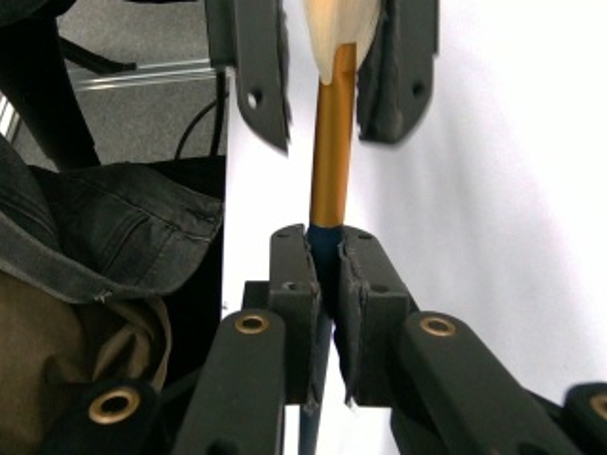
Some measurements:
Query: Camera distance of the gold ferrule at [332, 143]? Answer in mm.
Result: It's roughly 86 mm from the lens.
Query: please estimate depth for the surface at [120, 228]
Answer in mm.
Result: About 313 mm.
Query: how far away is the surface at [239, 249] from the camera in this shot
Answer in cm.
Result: Estimated at 22.3 cm.
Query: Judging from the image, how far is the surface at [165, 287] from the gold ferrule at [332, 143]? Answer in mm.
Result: It comes to 240 mm.
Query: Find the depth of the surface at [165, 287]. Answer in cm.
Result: I'd estimate 29.3 cm.
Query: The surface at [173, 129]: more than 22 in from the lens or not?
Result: Yep
